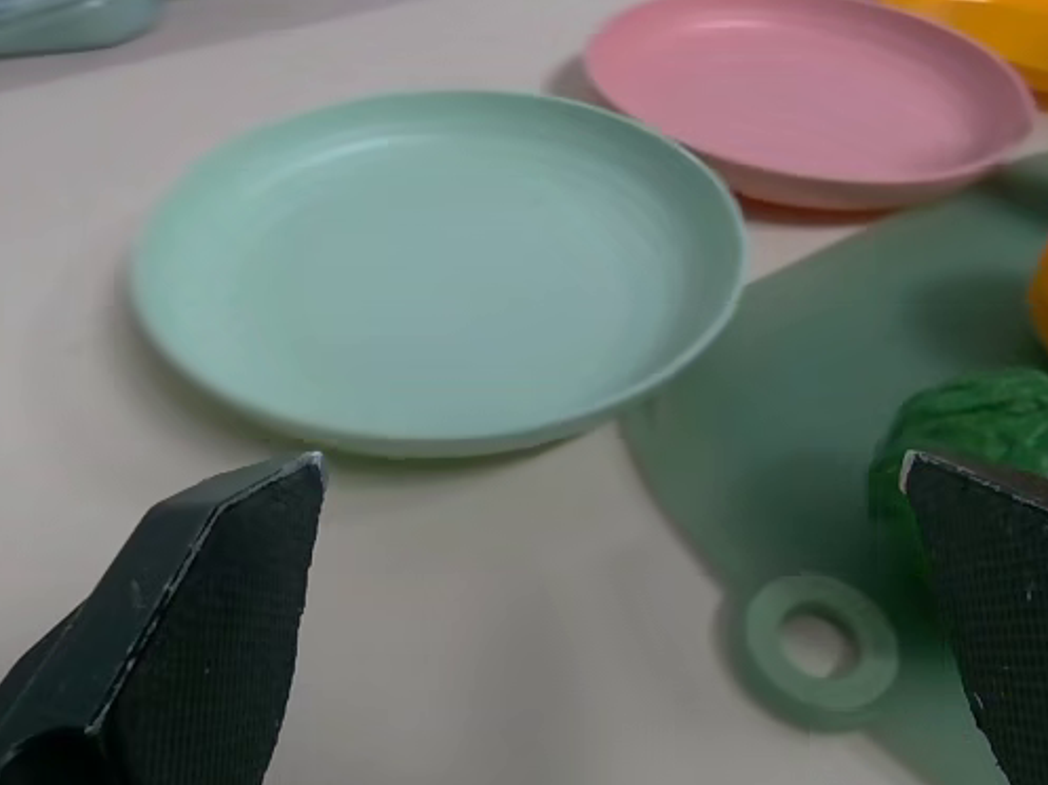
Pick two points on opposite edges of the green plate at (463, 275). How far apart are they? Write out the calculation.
True span ≈ 18.6 cm
Edges: (129, 275), (741, 275)
Span in the image = 741 − 129 = 612 px
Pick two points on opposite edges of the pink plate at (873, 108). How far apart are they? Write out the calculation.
True span ≈ 18.7 cm
Edges: (585, 70), (1032, 130)
Span in the image = √((1032 − 585)² + (130 − 70)²) = 451 px
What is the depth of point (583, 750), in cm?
17.5
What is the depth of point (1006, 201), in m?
0.334
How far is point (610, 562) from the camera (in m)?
0.209
